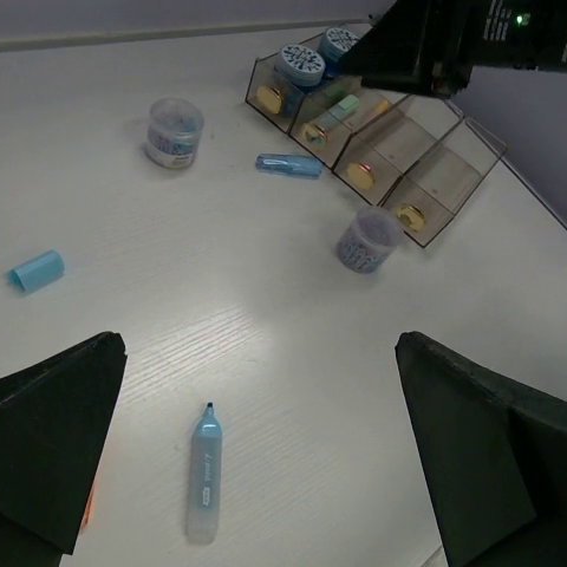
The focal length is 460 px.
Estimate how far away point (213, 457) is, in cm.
36.7
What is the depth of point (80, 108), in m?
0.527
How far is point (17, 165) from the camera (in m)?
0.462
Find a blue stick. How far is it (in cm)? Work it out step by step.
Location: (288, 163)
Edges: (257, 159), (321, 169)
Size in pixels = √((321 - 257)² + (169 - 159)²) = 65 px
Actual size ≈ 8.3 cm
Depth = focal length × actual size / size in pixels = 460 × 8.3 / 65 = 58.7 cm
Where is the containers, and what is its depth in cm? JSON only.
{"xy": [424, 195], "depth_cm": 53.9}
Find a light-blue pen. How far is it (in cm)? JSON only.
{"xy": [204, 487], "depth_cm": 35.5}
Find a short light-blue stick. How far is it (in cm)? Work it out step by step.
Location: (36, 269)
Edges: (12, 285), (61, 260)
Size in pixels = √((61 - 12)² + (285 - 260)²) = 55 px
Actual size ≈ 4.7 cm
Depth = focal length × actual size / size in pixels = 460 × 4.7 / 55 = 39.3 cm
